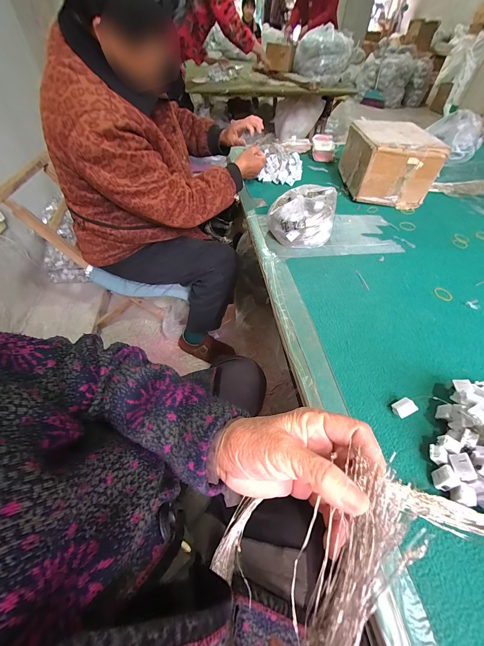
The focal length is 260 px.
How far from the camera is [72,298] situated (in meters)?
1.30

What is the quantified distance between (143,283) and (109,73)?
0.54 metres

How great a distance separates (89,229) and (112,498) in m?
0.75

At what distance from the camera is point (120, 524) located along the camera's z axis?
0.17 metres

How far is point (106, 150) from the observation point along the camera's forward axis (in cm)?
53.6

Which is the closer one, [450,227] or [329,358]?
[329,358]

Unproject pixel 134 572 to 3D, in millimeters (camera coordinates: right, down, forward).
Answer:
(-72, 166, 172)

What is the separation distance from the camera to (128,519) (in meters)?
0.18

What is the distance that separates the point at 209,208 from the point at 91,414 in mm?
600

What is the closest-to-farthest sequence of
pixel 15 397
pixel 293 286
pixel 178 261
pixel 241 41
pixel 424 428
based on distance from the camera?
1. pixel 15 397
2. pixel 424 428
3. pixel 293 286
4. pixel 178 261
5. pixel 241 41

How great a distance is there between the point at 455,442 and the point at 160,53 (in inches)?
35.06

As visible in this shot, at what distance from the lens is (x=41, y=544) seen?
13.7 cm

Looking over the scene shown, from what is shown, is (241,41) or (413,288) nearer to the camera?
(413,288)

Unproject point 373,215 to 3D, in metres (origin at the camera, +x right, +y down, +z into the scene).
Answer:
(0.373, -0.304, 0.735)

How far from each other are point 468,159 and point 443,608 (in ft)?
4.35

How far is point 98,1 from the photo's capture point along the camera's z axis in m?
0.46

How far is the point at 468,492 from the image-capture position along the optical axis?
0.30 m

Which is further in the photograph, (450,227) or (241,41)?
(241,41)

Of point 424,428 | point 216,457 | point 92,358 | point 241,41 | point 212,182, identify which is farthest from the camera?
point 241,41

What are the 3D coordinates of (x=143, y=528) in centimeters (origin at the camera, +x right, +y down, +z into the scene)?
(-7.1, 14.7, 18.6)

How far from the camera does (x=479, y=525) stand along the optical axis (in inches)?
11.02

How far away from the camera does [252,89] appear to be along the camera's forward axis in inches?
74.26

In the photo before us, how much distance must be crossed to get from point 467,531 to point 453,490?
0.124 ft
